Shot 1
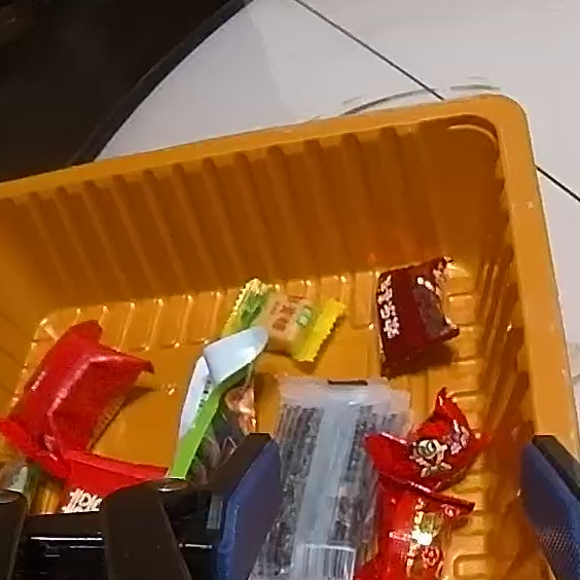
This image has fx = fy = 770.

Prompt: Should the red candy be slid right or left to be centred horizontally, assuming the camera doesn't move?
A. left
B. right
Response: A

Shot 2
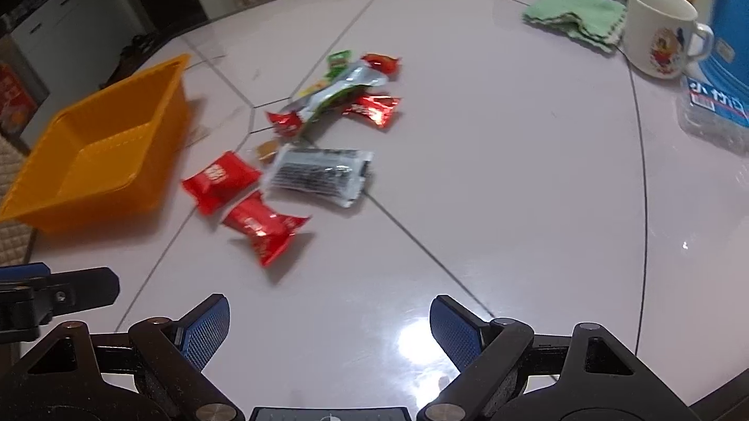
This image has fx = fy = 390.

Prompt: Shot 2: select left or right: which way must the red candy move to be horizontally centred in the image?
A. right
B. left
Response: A

